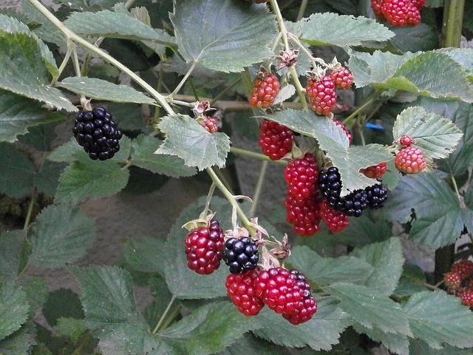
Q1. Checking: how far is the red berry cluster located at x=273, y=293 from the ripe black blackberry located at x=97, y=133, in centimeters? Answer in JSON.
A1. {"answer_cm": 10.4}

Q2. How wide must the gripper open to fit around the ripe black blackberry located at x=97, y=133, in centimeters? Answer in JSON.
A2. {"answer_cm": 1.8}

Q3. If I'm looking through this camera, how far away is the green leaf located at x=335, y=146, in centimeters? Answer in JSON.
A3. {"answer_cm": 35.4}

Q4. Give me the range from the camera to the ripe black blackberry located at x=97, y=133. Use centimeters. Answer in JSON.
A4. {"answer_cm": 35.8}

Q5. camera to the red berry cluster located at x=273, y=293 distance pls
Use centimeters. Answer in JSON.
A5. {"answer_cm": 33.3}

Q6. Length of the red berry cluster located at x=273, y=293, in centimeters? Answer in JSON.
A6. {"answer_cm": 3.9}

